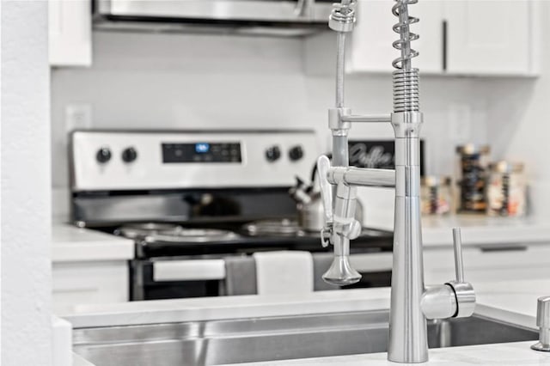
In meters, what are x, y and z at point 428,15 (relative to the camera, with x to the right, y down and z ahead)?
(0.51, -0.56, 2.97)

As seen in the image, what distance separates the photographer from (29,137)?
0.80 metres

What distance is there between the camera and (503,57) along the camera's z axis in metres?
3.05

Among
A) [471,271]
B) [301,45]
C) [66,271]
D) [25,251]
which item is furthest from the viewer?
[301,45]

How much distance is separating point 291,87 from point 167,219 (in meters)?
0.70

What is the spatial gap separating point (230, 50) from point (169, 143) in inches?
17.4

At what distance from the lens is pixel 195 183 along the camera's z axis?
2.89 meters

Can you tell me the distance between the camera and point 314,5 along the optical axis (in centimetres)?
279

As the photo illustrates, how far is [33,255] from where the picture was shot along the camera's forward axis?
80 cm

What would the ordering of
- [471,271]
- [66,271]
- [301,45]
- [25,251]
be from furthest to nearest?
[301,45], [471,271], [66,271], [25,251]

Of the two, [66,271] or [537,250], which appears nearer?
[66,271]

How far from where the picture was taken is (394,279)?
0.97 metres

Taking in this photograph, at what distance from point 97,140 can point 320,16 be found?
807mm

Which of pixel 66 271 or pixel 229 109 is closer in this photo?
pixel 66 271

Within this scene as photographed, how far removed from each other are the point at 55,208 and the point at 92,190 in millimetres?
185

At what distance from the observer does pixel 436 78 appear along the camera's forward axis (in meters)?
3.37

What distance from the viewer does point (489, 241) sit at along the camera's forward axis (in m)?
2.70

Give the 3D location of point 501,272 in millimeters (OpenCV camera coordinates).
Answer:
(694, 275, 2717)

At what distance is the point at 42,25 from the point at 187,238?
5.23 feet

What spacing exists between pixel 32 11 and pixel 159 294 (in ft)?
4.88

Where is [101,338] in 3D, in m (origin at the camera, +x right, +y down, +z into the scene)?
(-0.25, 0.22, 1.26)

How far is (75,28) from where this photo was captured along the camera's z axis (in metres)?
2.60

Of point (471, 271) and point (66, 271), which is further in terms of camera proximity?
point (471, 271)
